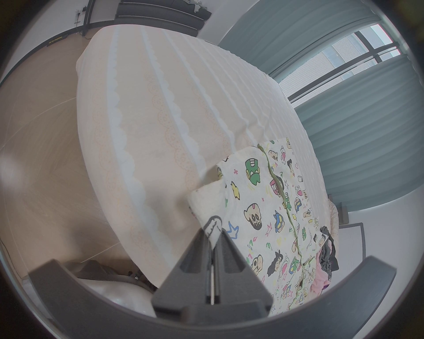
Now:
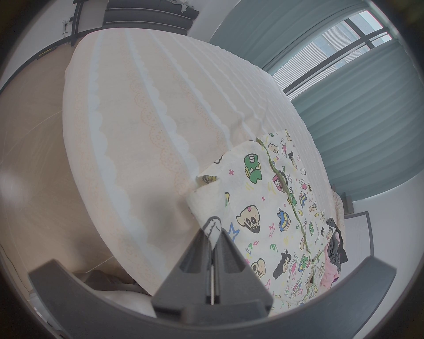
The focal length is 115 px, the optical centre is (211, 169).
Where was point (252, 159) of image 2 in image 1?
[252, 164]
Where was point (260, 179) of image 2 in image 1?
[259, 182]
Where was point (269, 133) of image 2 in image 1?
[270, 140]
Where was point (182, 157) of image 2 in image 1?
[192, 157]
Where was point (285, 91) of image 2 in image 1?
[290, 98]
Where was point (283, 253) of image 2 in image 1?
[276, 253]
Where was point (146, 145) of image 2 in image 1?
[162, 144]
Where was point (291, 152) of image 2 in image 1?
[289, 159]
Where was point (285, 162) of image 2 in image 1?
[283, 168]
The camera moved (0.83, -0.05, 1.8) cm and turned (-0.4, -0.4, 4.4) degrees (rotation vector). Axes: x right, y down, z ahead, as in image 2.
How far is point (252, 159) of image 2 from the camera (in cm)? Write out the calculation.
Match in image 1: (252, 164)
Lens distortion: small
With the camera's turn undone = (252, 164) rotated by (0.4, 0.4, -4.4) degrees = (252, 160)
Parallax in y = 160 - 159 = 1 px, too small to triangulate
Depth: about 17.9 cm
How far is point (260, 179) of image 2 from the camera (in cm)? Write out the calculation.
Match in image 1: (259, 182)
Lens distortion: small
With the camera's turn undone = (259, 182) rotated by (0.4, 0.4, -4.4) degrees = (261, 177)
Parallax in y = 177 - 179 = -2 px, too small to triangulate
Depth: about 17.9 cm
